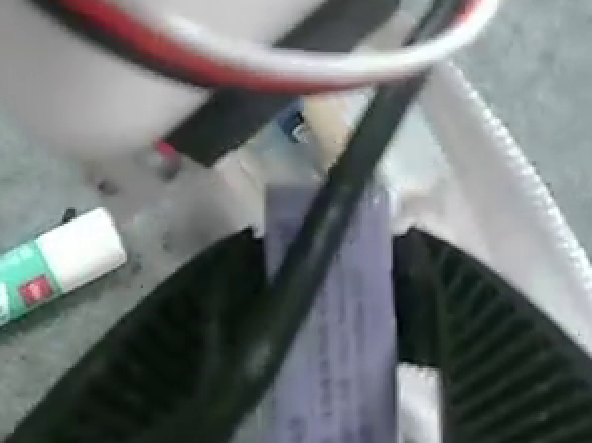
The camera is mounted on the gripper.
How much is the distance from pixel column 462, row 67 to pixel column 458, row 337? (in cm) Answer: About 24.7 cm
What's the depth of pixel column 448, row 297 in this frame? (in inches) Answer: About 4.7 in
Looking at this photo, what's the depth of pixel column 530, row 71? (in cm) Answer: About 35.2 cm
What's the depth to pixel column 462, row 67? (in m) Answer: About 0.344 m
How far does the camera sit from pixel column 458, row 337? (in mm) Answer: About 112 mm
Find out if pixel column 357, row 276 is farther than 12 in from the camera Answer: No
